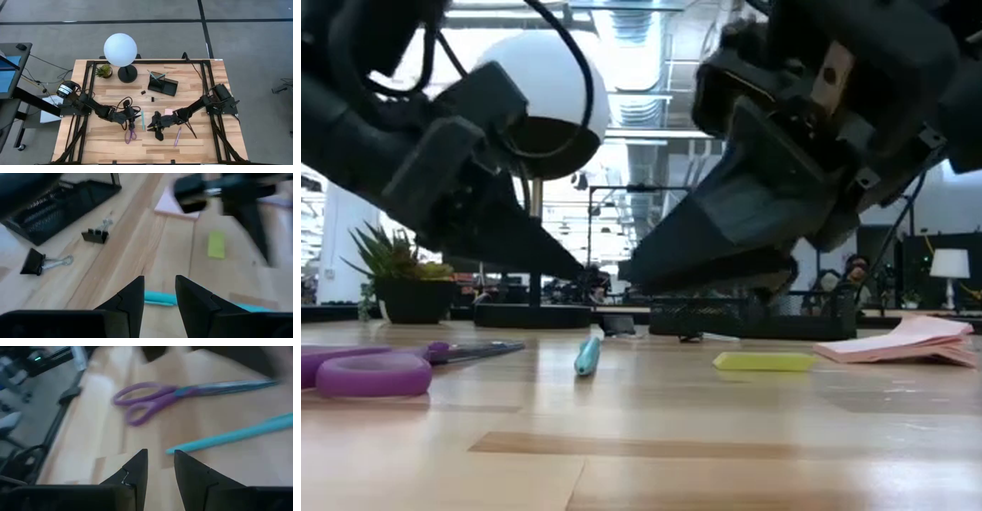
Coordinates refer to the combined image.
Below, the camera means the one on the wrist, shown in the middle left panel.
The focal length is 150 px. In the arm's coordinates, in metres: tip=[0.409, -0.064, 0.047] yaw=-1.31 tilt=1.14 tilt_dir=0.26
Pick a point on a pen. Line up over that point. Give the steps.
Pen: at (159, 298)
Going straight down, the gripper lands at: (158, 313)
Gap right in the image: about 0.001 m
Gap up in the image: about 0.013 m
Image right, in the arm's axes = (cos(yaw), sin(yaw)) = (cos(-1.31), sin(-1.31)) = (0.258, -0.966)
Image up, in the arm's axes = (-sin(yaw), cos(yaw)) = (0.966, 0.258)
Move = gap right * image right + gap up * image up = 0.001 * (0.258, -0.966) + 0.013 * (0.966, 0.258) = (0.013, 0.002) m
New position = tip + move = (0.409, -0.064) + (0.013, 0.002) = (0.422, -0.062) m
Distance to move = sqrt(0.013^2 + 0.002^2) = 0.013 m
Lined up before moving (within 0.02 m)? 0.013 < 0.02, so yes
